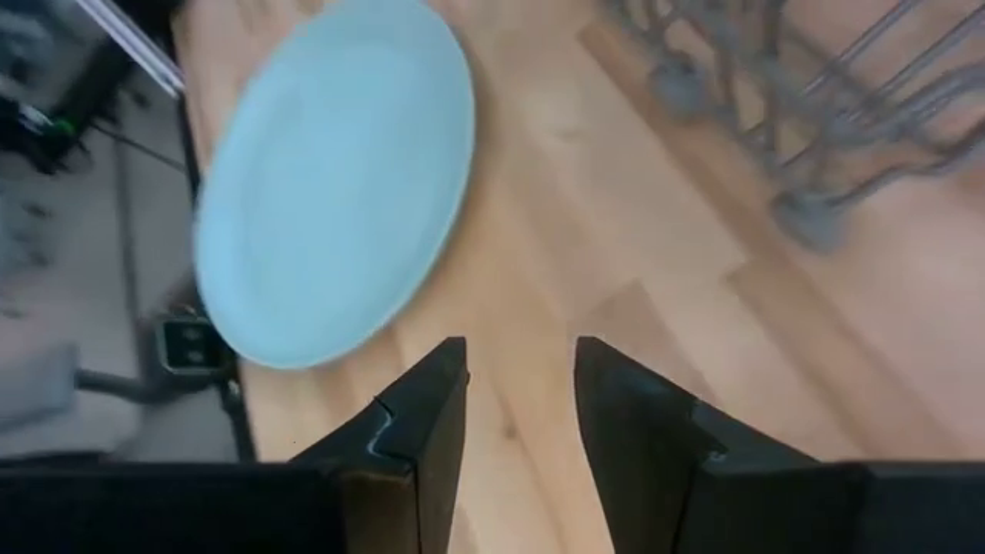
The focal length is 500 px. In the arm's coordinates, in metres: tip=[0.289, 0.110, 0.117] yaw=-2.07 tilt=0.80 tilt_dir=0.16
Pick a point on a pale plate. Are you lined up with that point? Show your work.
Pale plate: at (333, 193)
Going straight down, the gripper lands at: (675, 377)
Offset right in the image ≈ -0.221 m
Offset up in the image ≈ 0.131 m
Image right, in the arm's axes = (cos(yaw), sin(yaw)) = (cos(-2.07), sin(-2.07)) = (-0.479, -0.878)
Image up, in the arm's axes = (-sin(yaw), cos(yaw)) = (0.878, -0.479)
Move = offset right · image right + offset up · image up = -0.221 · (-0.479, -0.878) + 0.131 · (0.878, -0.479) = (0.221, 0.131) m
Goal = tip + move = (0.289, 0.110) + (0.221, 0.131) = (0.510, 0.241) m
Length of the move = √(0.221² + 0.131²) = 0.257 m
Lined up (within 0.02 m)? 0.257 ≥ 0.02, so no
